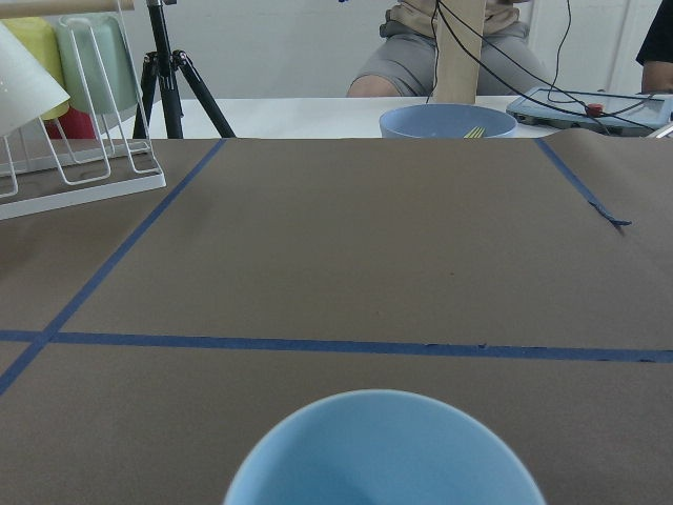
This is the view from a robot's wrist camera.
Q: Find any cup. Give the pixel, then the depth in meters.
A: (384,453), 0.15 meters
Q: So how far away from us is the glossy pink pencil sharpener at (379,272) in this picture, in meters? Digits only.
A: can't see any glossy pink pencil sharpener
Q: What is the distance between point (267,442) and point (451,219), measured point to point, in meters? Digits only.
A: 0.32
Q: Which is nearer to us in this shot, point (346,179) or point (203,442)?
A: point (203,442)
